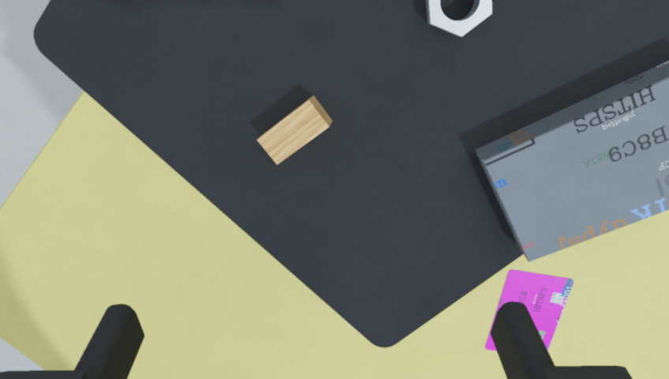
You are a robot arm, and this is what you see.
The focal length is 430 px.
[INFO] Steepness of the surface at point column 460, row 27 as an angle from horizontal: 0°
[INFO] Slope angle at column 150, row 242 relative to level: 0°
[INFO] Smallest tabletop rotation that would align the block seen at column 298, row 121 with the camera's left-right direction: 37°
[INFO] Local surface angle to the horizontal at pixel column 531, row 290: 0°
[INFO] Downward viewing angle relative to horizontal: 68°
